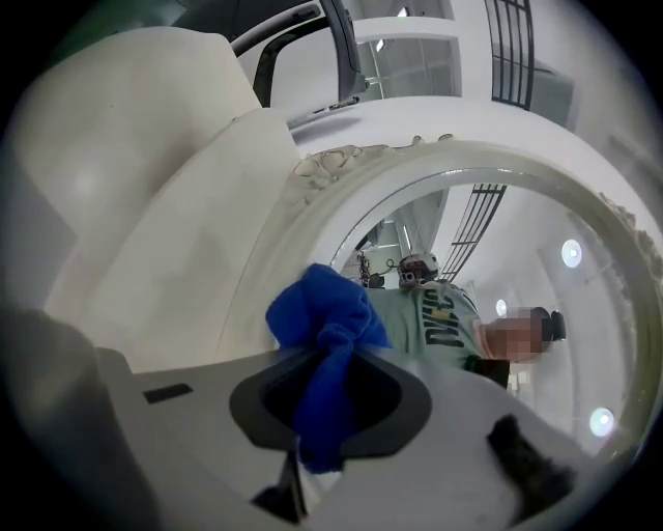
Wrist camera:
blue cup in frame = no
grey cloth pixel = not in the image
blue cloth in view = yes
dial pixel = not found
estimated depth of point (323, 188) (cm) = 21.8
